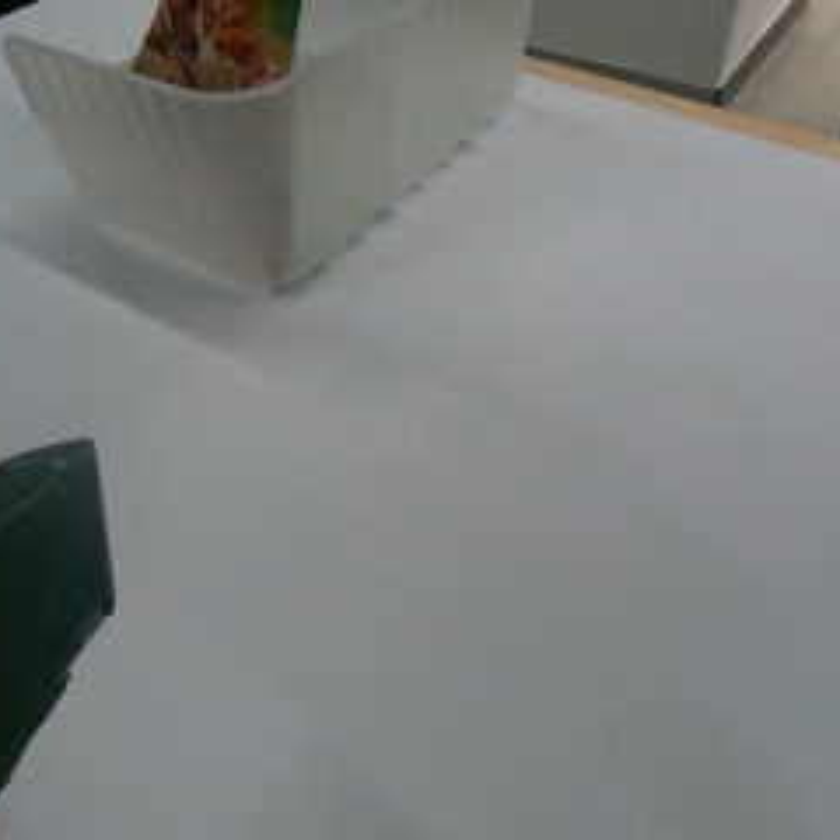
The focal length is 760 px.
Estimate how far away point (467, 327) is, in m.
0.304
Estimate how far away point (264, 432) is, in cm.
27.1
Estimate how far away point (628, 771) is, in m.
0.190
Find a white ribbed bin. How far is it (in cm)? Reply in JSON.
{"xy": [288, 148], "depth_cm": 26.7}
